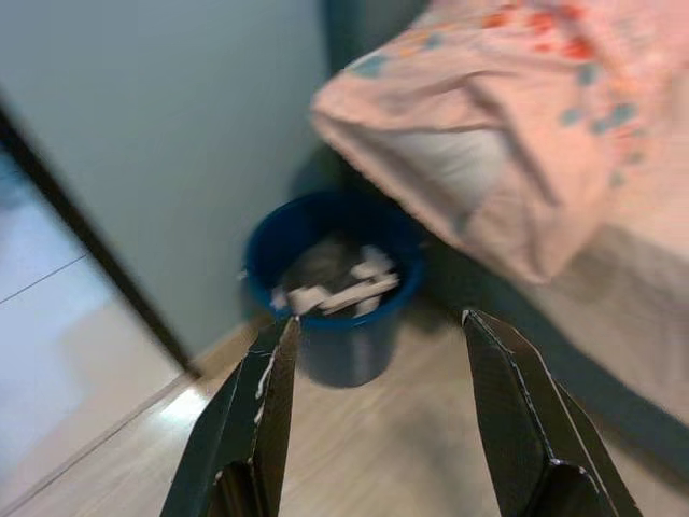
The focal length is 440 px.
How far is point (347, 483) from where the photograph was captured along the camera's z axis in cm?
77.8

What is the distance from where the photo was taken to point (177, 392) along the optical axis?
898mm

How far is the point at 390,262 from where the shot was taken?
865 millimetres

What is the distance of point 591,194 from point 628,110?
107mm

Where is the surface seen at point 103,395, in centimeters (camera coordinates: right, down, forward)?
(-50.1, 28.2, 90.4)

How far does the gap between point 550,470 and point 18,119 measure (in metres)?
0.573

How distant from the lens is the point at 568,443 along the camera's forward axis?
69mm

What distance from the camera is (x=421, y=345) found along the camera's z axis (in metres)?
0.935

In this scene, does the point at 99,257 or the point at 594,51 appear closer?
the point at 594,51

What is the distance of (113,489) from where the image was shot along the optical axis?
79.2 centimetres

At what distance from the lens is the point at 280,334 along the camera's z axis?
0.303 ft

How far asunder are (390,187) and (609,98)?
0.927 ft

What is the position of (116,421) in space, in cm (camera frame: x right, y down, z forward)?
(-45.5, 32.1, 86.7)

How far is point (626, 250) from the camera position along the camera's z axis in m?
0.545

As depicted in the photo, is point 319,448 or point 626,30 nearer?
point 626,30

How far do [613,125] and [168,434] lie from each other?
0.875m

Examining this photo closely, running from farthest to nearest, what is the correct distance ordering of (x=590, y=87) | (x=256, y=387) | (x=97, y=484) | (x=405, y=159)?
(x=97, y=484) → (x=405, y=159) → (x=590, y=87) → (x=256, y=387)

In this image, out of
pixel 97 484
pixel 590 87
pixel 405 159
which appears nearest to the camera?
pixel 590 87

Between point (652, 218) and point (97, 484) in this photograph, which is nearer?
point (652, 218)

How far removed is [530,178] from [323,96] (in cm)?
28.0

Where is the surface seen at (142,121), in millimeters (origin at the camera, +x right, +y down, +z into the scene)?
(-259, -173, 555)

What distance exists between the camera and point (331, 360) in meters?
0.808

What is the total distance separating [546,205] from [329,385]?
0.567 meters
